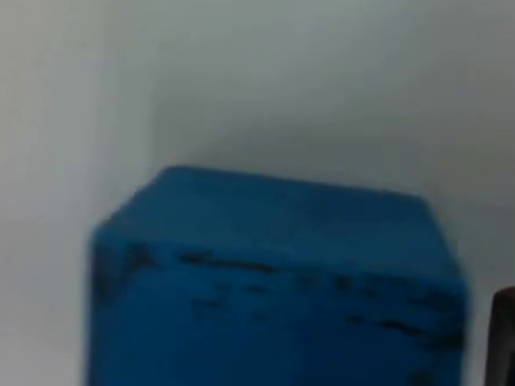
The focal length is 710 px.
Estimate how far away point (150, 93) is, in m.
0.141
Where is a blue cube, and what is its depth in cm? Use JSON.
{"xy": [248, 290], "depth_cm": 9.1}
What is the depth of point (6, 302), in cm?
15.0
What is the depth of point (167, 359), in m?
0.093
